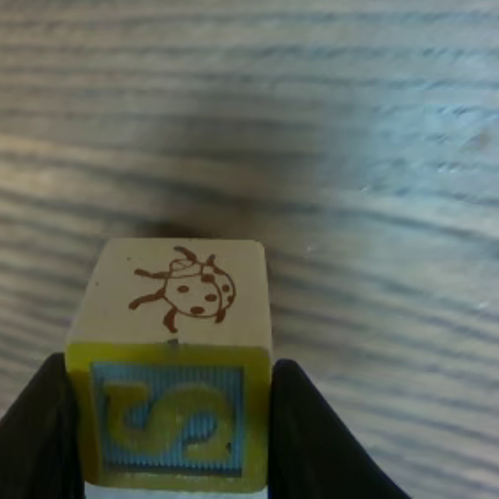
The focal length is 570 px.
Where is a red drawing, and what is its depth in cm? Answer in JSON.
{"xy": [200, 288], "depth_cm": 9.5}
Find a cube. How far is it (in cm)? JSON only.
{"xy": [168, 351], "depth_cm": 8.0}
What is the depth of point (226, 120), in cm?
13.2
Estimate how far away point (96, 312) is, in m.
0.09
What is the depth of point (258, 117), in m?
0.13
